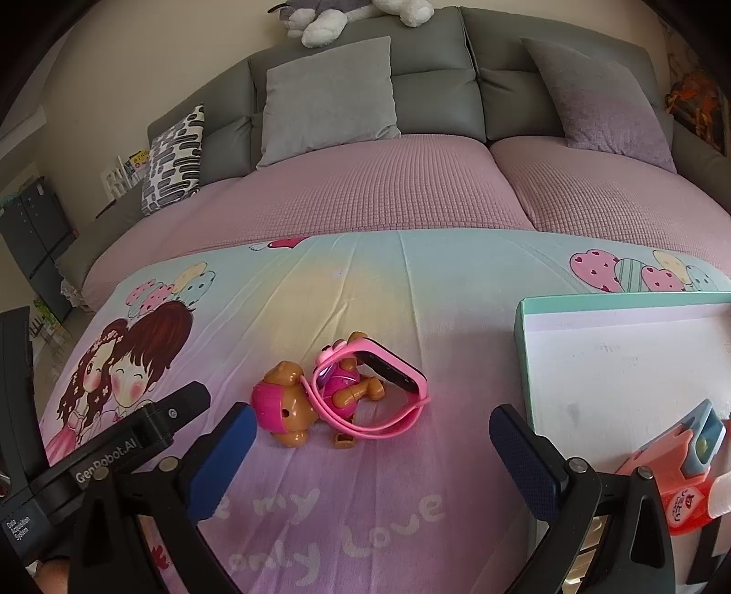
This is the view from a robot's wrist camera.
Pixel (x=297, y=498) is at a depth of 13.1 cm.
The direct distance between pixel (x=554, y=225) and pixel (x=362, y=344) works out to 31.5 cm.
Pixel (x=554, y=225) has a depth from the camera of 29.2 cm.
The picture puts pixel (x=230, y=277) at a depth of 28.8 cm.
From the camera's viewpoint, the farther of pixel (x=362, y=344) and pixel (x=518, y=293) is pixel (x=518, y=293).
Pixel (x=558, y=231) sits 28.5 cm from the camera.
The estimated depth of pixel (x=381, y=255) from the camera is 25.3 cm.
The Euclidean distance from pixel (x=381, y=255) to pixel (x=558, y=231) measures 23.7 cm.
